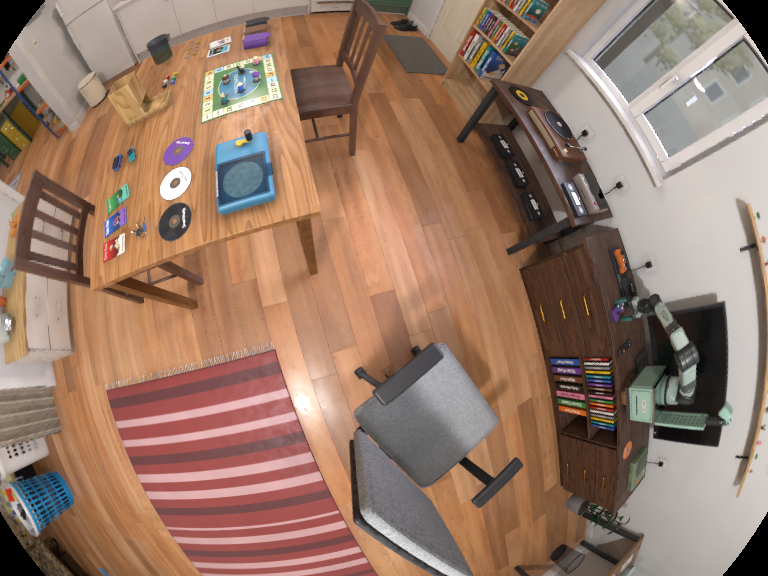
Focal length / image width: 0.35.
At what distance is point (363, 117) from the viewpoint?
163.4 centimetres

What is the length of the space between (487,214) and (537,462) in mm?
1838

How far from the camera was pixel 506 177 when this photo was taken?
1.538 metres

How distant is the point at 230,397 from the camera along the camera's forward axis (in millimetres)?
1158

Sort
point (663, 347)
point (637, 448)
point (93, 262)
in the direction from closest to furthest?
point (93, 262), point (663, 347), point (637, 448)

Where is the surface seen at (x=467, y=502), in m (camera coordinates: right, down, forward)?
(0.544, 1.398, 1.294)

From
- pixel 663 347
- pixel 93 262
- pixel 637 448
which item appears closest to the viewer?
pixel 93 262

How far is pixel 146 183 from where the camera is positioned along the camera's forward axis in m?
0.564

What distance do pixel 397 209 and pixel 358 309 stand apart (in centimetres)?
63.5

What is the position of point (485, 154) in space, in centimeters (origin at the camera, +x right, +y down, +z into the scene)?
(78.7, -103.5, 179.8)

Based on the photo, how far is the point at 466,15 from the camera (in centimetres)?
145.6

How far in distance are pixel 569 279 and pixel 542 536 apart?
7.484 ft

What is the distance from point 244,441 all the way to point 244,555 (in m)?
0.940

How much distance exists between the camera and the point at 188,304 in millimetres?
1096

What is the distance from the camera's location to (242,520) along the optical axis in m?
1.000

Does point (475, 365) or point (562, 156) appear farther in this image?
point (475, 365)

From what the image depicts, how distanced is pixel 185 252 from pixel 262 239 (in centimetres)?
80.1

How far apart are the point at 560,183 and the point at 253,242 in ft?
5.428

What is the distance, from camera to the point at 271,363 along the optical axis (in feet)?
4.073

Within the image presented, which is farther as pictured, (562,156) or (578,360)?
(578,360)

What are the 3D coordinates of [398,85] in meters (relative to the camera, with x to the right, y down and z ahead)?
(0.120, -1.677, 1.777)

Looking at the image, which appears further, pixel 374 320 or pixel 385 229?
pixel 385 229

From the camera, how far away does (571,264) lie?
1.186m
